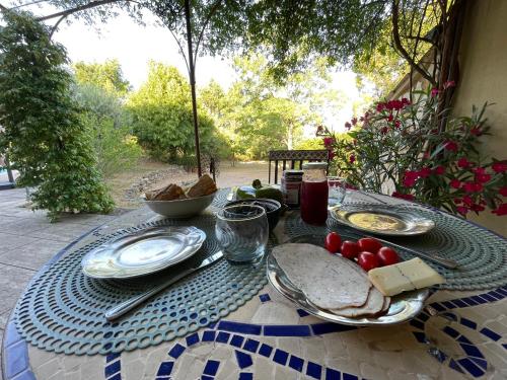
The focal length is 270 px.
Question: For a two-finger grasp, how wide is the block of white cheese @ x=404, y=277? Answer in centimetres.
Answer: 4.2 centimetres

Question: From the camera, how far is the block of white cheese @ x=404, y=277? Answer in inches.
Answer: 15.3 inches

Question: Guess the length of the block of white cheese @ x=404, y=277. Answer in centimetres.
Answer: 10.1 centimetres

